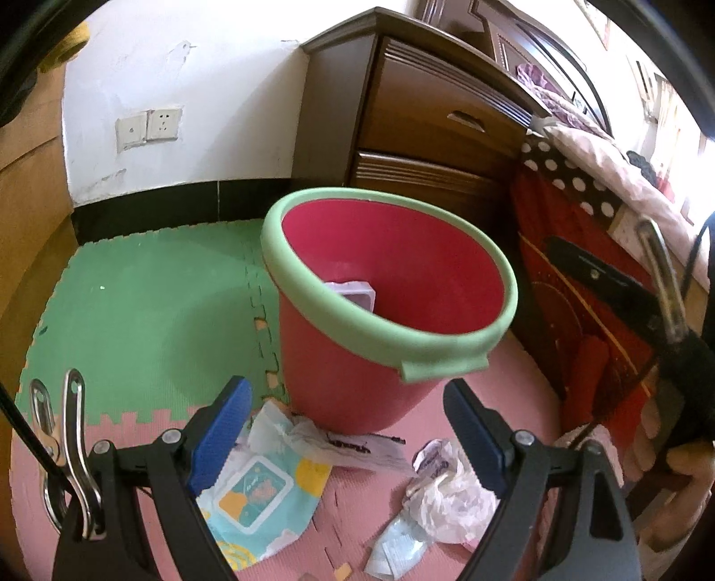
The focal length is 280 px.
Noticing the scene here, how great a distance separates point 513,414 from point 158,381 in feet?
2.01

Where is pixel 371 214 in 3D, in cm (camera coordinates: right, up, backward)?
(3.3, 11.7, -33.9)

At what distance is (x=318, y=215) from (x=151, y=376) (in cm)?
34.7

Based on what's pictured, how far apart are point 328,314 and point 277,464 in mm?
232

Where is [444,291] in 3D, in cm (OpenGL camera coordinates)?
(13.0, 1.8, -34.3)

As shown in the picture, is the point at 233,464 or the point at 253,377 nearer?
the point at 233,464

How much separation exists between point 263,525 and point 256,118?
790 mm

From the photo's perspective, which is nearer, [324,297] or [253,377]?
[324,297]

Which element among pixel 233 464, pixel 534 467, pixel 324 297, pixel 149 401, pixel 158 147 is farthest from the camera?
pixel 158 147

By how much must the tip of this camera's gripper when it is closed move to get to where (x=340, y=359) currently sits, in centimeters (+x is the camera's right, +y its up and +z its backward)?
(-0.4, -0.7, -7.5)

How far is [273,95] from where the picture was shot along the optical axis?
51.1 centimetres

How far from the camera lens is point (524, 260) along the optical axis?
1.660 feet

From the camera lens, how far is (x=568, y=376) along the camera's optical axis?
0.43 metres

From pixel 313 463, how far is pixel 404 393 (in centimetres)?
15.3

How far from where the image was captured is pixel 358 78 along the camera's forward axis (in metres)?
0.29

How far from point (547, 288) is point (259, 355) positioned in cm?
57.0

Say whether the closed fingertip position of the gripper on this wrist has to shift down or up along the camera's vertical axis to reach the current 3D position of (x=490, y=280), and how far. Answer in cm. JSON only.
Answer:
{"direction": "up", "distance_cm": 6.0}

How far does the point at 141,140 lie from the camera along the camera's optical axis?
44.2 centimetres

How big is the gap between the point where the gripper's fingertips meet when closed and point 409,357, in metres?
0.05

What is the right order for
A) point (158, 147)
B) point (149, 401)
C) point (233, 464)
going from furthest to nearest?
point (158, 147) → point (149, 401) → point (233, 464)

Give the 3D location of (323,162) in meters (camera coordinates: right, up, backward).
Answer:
(-0.042, 0.265, -0.458)

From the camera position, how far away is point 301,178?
0.60 meters

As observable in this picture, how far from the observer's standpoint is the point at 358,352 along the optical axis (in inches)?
6.68

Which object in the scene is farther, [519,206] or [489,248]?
[519,206]

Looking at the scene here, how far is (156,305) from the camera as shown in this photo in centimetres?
43.8

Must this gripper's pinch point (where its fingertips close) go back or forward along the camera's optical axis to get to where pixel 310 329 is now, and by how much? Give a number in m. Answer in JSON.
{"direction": "forward", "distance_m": 0.077}

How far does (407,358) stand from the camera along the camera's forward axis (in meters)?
0.17
